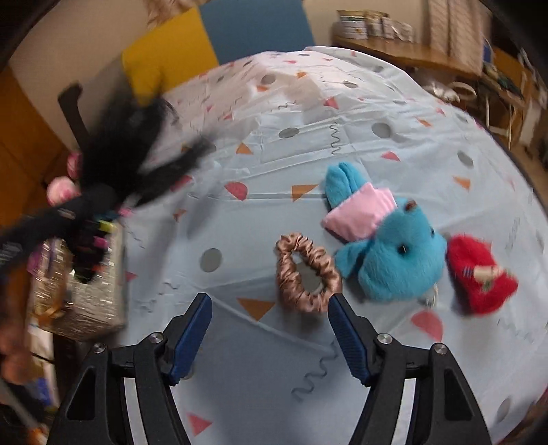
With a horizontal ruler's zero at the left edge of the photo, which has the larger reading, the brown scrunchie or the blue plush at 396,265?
The blue plush.
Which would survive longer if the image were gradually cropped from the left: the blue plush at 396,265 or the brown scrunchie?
The blue plush.
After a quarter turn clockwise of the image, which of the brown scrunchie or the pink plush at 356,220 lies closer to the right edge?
The pink plush.
